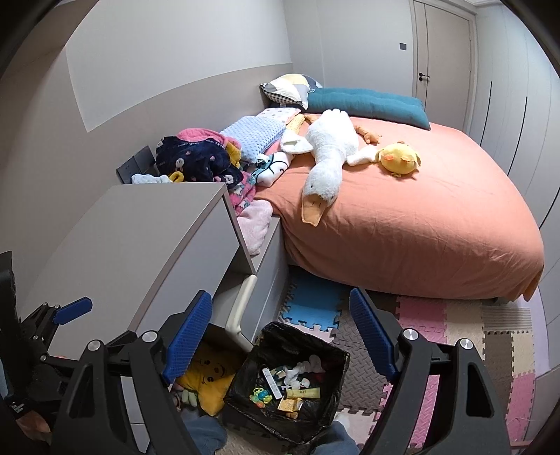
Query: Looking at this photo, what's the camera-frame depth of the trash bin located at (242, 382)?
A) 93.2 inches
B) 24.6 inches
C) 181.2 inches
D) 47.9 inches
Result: B)
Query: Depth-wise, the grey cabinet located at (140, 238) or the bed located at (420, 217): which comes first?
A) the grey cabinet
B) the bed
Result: A)
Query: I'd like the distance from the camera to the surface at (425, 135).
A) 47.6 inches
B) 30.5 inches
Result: A)
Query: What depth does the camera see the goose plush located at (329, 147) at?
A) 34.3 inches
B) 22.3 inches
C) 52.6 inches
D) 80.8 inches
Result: A)
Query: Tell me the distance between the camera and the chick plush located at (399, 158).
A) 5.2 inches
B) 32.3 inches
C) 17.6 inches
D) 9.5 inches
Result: B)
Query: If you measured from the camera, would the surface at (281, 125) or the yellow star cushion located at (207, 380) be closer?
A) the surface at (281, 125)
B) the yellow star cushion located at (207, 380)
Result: B)
